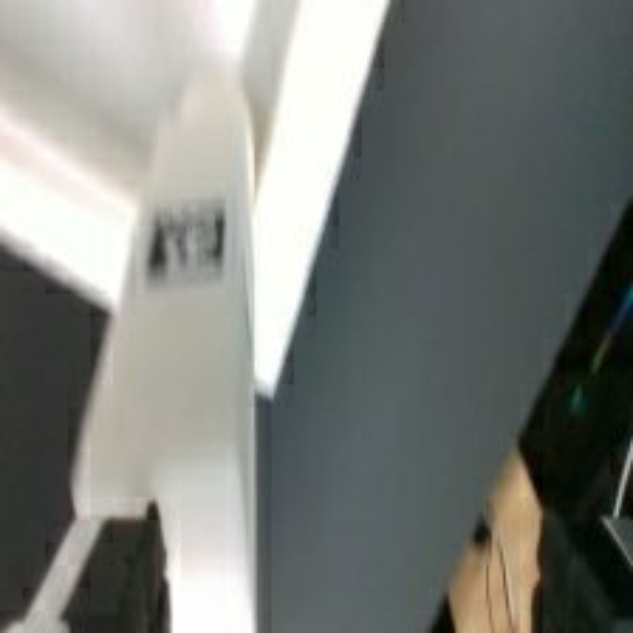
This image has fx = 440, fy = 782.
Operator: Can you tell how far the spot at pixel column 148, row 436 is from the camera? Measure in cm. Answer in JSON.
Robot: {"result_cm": 8.7}
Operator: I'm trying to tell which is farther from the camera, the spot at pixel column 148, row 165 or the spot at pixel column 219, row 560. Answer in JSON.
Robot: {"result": "spot at pixel column 148, row 165"}
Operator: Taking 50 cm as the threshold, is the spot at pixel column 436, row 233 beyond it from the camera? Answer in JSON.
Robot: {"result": false}
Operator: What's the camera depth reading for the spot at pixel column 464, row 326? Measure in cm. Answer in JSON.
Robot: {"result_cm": 25.7}
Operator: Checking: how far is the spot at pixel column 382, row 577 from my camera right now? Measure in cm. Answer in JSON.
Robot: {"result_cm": 31.0}
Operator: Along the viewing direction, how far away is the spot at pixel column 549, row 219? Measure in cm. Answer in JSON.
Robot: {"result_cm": 24.3}
